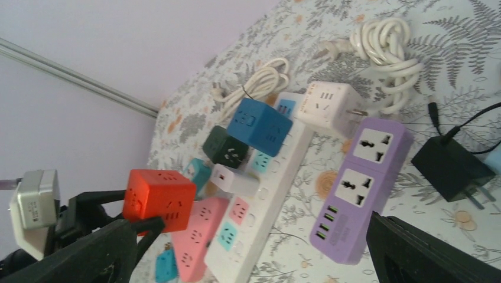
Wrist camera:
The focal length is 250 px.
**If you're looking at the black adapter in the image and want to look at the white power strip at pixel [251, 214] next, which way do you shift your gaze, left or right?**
left

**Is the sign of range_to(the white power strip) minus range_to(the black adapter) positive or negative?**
positive

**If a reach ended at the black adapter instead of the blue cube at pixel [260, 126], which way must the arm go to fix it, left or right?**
left

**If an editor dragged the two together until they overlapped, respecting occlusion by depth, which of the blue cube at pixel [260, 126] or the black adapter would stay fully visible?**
the black adapter

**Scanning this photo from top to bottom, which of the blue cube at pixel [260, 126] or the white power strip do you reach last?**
the white power strip

